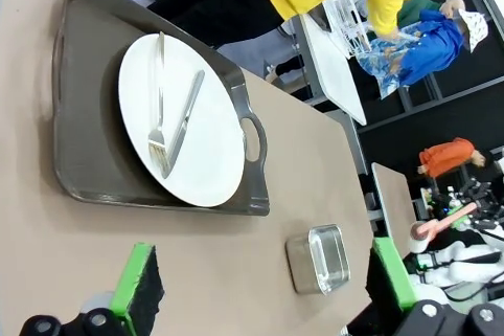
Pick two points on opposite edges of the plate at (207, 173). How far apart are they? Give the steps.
Actual span ≈ 25.1 cm
Opposite edges: (140, 39), (222, 203)
Span in pixels = √((222 - 140)² + (203 - 39)²) = 183 px
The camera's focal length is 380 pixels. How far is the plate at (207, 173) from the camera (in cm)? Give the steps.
Distance from the camera = focal length · actual span / span in pixels = 380 · 25.1 / 183 = 52.1 cm
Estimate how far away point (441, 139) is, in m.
4.043
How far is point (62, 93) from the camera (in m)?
0.368
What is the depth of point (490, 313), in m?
0.094
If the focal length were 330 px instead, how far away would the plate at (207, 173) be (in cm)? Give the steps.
Distance from the camera = focal length · actual span / span in pixels = 330 · 25.1 / 183 = 45.3 cm
